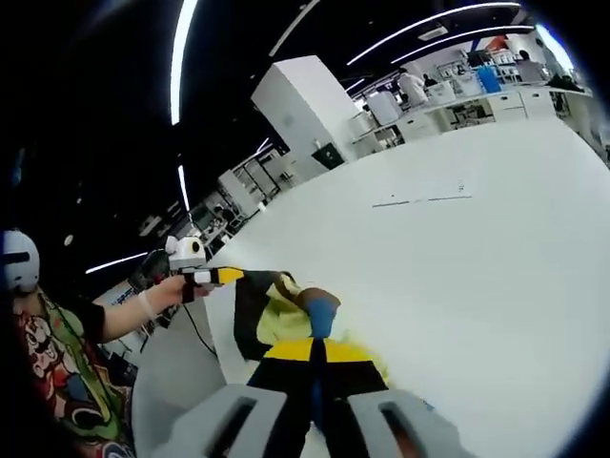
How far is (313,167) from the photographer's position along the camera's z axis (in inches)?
129.34

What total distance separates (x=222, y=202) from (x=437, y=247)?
6.302 meters

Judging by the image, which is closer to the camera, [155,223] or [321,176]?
[321,176]

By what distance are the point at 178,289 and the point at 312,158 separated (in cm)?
320.6

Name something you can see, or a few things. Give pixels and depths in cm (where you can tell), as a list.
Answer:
- patterned shirt [57, 372]
- garment [272, 316]
- white table [477, 277]: 19.9 cm

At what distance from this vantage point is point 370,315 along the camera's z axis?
0.273m

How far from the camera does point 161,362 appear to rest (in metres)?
0.309

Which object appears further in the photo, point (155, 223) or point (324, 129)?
point (155, 223)

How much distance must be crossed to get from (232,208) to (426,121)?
549.0 cm

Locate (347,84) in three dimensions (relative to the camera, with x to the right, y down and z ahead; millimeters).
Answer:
(975, -4815, 4575)

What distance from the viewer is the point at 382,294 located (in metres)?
0.291

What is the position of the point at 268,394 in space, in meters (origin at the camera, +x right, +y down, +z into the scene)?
(-0.016, 0.053, 0.056)

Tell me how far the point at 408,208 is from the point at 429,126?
6.629 ft

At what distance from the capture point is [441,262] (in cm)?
25.9

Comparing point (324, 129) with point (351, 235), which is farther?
point (324, 129)

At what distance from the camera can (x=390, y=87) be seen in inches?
147.03

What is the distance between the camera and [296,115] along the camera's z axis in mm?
2662

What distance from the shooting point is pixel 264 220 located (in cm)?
136.4
